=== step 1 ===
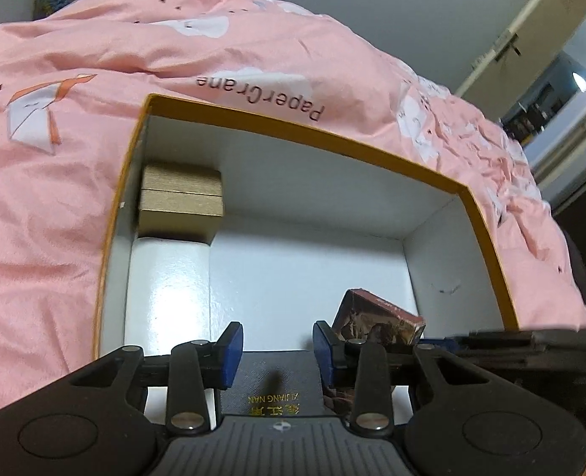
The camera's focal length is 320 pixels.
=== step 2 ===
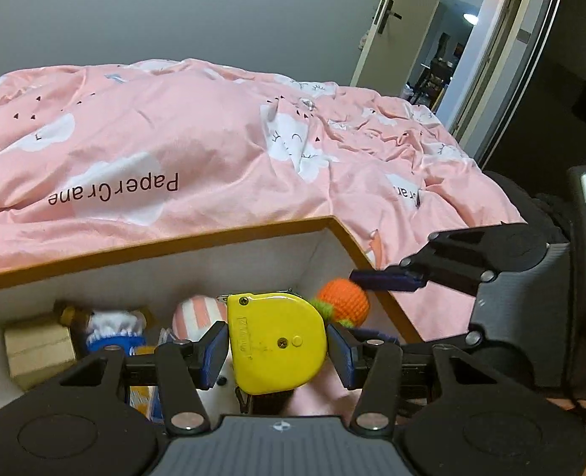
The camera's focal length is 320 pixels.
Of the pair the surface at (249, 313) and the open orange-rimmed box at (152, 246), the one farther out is the open orange-rimmed box at (152, 246).
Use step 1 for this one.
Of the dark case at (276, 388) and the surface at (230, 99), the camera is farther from the surface at (230, 99).
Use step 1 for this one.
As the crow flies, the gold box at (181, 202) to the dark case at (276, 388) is 138 millimeters.
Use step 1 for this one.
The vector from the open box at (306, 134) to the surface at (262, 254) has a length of 114 millimeters.
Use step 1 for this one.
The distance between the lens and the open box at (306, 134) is 212 millimeters.
